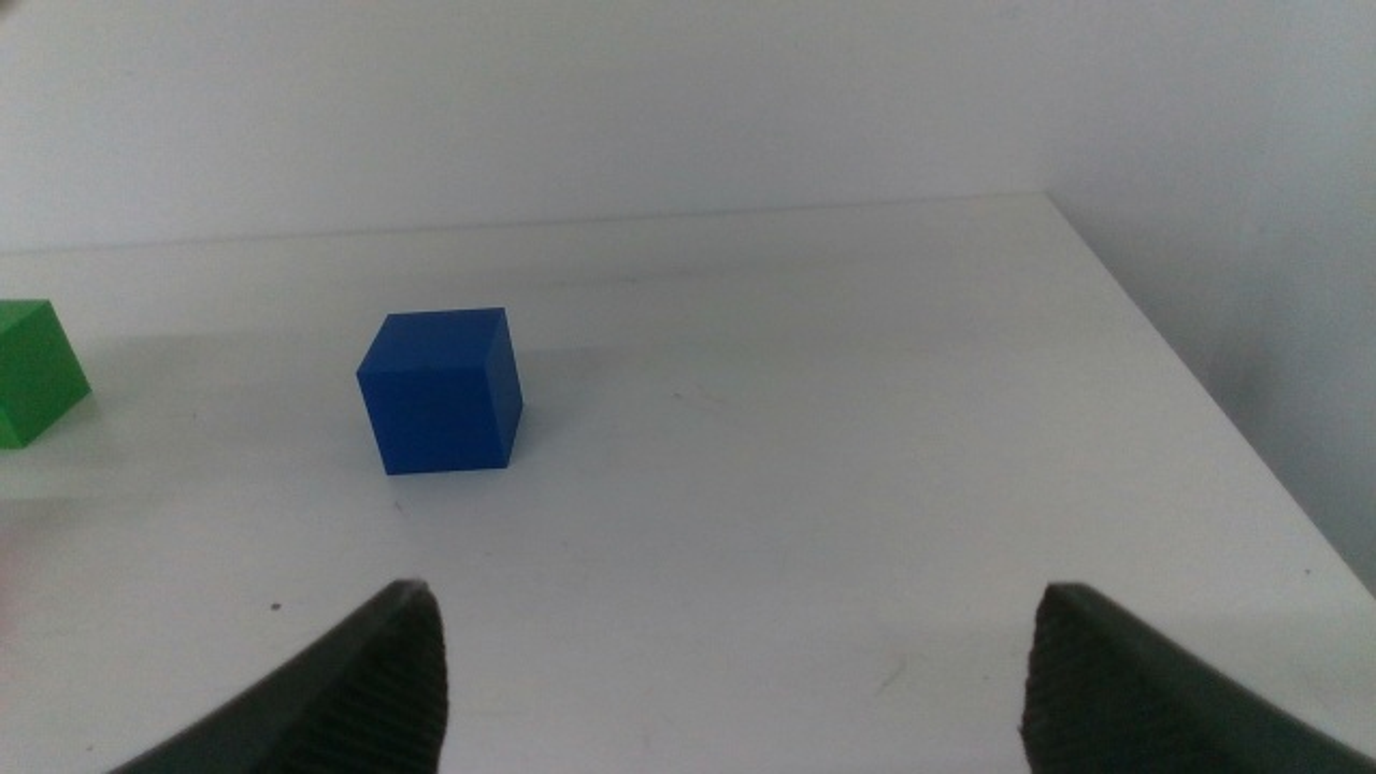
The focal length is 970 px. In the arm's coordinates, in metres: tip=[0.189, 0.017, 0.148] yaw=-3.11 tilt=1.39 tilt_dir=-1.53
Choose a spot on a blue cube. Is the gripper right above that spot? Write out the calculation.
Blue cube: at (437, 373)
Spot straight below the gripper: below the picture
Error right in the picture ≈ -0.110 m
Error up in the picture ≈ 0.247 m
Picture right, in the arm's axes = (cos(yaw), sin(yaw)) = (cos(-3.11), sin(-3.11)) = (-1.000, -0.032)
Picture up, in the arm's axes = (-sin(yaw), cos(yaw)) = (0.032, -1.000)
Move = error right × picture right + error up × picture up = -0.110 × (-1.000, -0.032) + 0.247 × (0.032, -1.000) = (0.118, -0.243) m
Goal = tip + move = (0.189, 0.017) + (0.118, -0.243) = (0.307, -0.226) m
Length of the move = √(0.118² + (-0.243)²) = 0.270 m
Lined up (within 0.02 m)? 0.270 ≥ 0.02, so no
